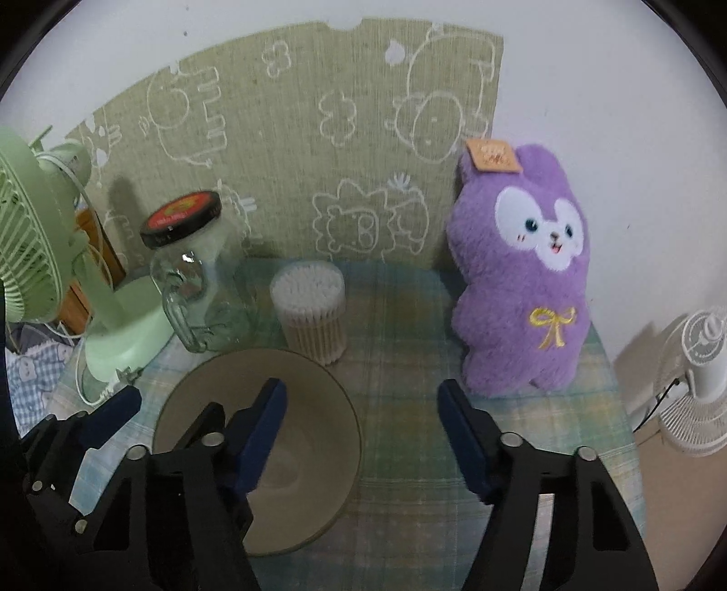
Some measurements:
Who is nearer to the camera, pixel column 533, row 278 or pixel column 260, row 110? Answer in a sentence.
=> Pixel column 533, row 278 is nearer.
Using depth, how far is pixel column 288, row 149 from pixel column 217, row 189? Answer in a sentence.
=> I'd say 4 in.
Answer this for the image: pixel column 385, row 85 closer to the camera than pixel column 128, row 317?
=> yep
Depth-wise, which is further back, pixel column 288, row 149 or pixel column 440, row 82? Answer in a sentence.
=> The farther one is pixel column 288, row 149.
How much is the distance from pixel column 128, row 317 to pixel column 260, row 110? Answer in a sentence.
=> It comes to 11 in.
